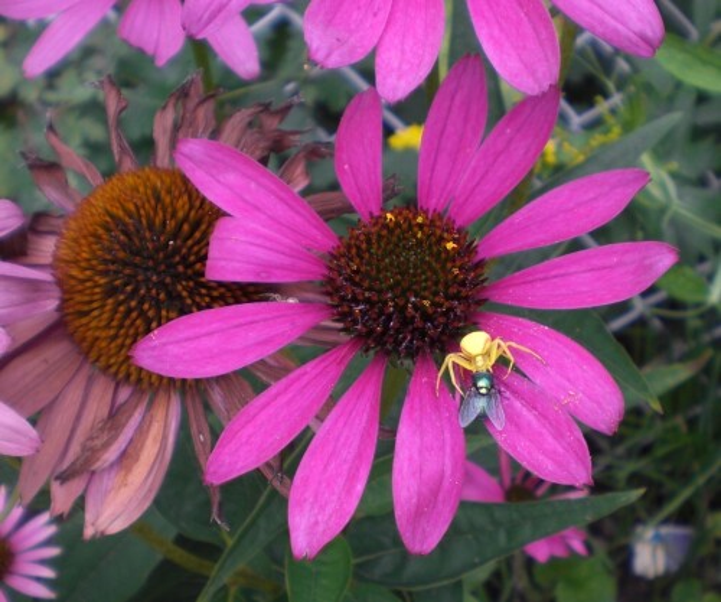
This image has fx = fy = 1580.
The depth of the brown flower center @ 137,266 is 308 millimeters.
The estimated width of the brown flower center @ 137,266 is 37 millimeters.
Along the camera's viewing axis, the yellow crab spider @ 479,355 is 280 millimeters out.
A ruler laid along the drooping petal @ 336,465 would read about 38 millimeters.
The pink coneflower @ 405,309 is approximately 95 millimeters in width.
